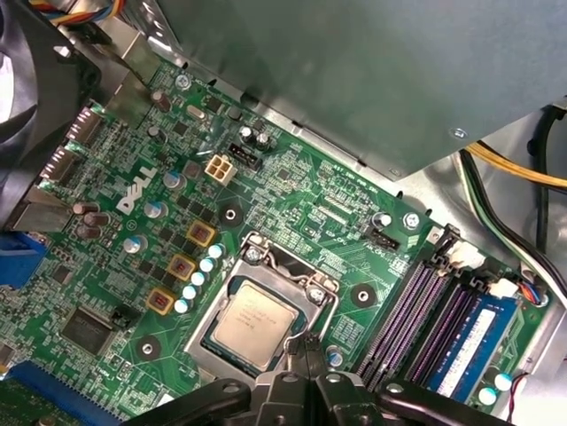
Sorting the image centre and the blue memory module by x descending, which comes first, the centre or the object?
The object.

If you average the pixel positions of the cpu and the blue memory module, is the result to the right or left of the blue memory module?
Left.

